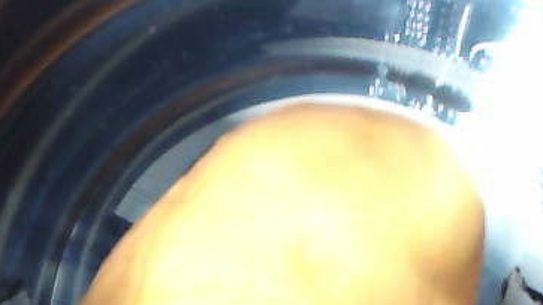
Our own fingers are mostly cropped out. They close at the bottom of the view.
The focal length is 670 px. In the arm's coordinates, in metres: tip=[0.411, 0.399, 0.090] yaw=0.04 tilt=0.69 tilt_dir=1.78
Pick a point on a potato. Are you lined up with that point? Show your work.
Potato: at (275, 302)
Spot straight below the gripper: (265, 295)
Error right in the picture ≈ 0.007 m
Error up in the picture ≈ -0.006 m
Picture right, in the arm's axes = (cos(yaw), sin(yaw)) = (cos(0.04), sin(0.04)) = (0.999, 0.040)
Picture up, in the arm's axes = (-sin(yaw), cos(yaw)) = (-0.040, 0.999)
Move = error right × picture right + error up × picture up = 0.007 × (0.999, 0.040) + (-0.006) × (-0.040, 0.999) = (0.007, -0.006) m
New position = tip + move = (0.411, 0.399) + (0.007, -0.006) = (0.418, 0.393) m
Length of the move = √(0.007² + (-0.006)²) = 0.009 m
Lined up (within 0.02 m)? 0.009 < 0.02, so yes
